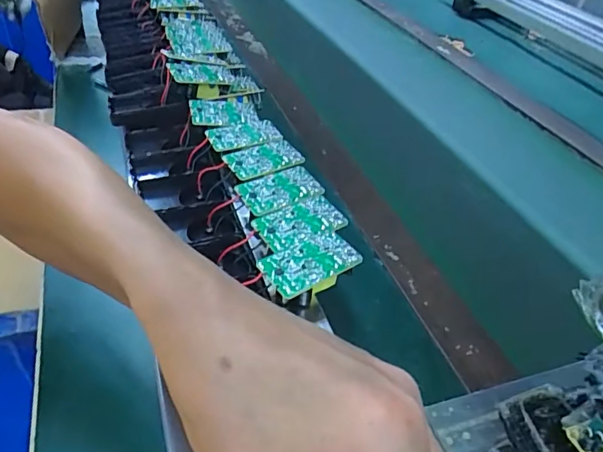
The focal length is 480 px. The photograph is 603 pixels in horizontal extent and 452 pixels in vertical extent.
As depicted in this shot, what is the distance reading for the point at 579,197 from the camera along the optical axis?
2.015ft

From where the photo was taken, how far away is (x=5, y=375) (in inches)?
17.54

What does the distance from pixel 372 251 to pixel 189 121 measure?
213mm

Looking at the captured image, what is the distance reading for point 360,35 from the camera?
1.180 meters

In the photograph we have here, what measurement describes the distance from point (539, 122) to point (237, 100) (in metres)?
0.457

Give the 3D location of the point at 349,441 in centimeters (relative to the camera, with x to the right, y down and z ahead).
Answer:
(1.6, 7.3, 16.3)

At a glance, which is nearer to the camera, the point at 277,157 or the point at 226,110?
the point at 277,157

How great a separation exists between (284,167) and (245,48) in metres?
0.528

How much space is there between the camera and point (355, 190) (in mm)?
551

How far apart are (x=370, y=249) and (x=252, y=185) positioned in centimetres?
14.3

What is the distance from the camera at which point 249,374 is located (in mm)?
173

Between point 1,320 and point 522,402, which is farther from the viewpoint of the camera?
point 1,320

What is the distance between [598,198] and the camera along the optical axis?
59.8 centimetres

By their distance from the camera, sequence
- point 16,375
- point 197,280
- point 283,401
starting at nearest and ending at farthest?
point 283,401 → point 197,280 → point 16,375

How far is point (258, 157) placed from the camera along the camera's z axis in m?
0.418

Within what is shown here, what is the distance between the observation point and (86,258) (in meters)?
0.234

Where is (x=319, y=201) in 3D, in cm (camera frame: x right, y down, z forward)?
(1.4, -1.9, 37.1)

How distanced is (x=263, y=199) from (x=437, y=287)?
0.175m

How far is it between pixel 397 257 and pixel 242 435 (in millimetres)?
311

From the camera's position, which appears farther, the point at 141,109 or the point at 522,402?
the point at 141,109

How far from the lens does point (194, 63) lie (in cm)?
48.9

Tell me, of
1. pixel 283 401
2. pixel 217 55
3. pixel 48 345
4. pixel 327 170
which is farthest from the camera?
pixel 327 170

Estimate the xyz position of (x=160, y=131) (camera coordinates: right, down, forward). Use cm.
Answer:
(-13.8, -9.3, 47.1)
